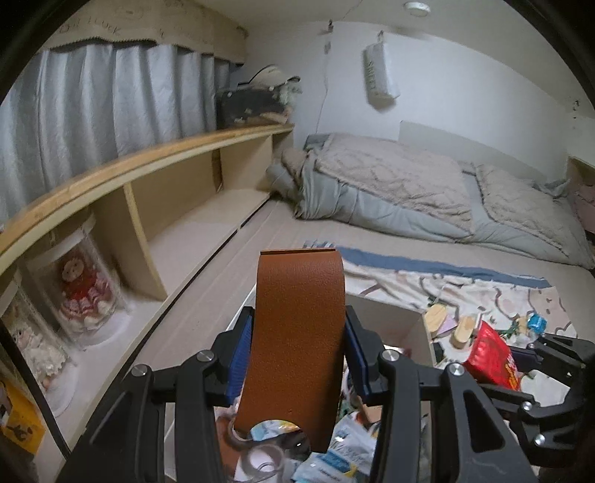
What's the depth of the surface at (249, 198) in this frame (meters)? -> 0.890 m
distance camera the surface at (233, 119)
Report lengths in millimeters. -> 931 mm
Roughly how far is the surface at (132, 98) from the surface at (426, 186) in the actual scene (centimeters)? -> 108.6 cm
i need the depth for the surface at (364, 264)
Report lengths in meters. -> 0.565 m
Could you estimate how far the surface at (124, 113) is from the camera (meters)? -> 0.442 m
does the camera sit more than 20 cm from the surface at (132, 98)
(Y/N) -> Y
